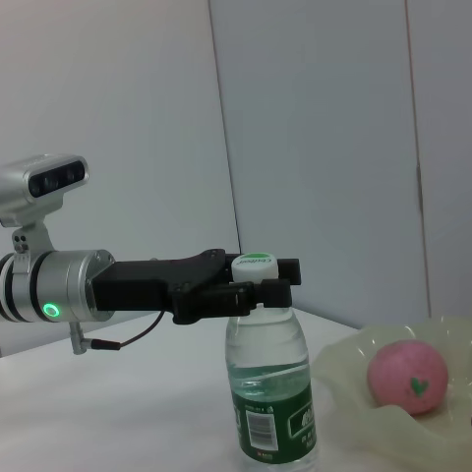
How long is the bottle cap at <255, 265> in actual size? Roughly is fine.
About 33 millimetres
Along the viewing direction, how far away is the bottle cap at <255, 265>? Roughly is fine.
About 431 millimetres
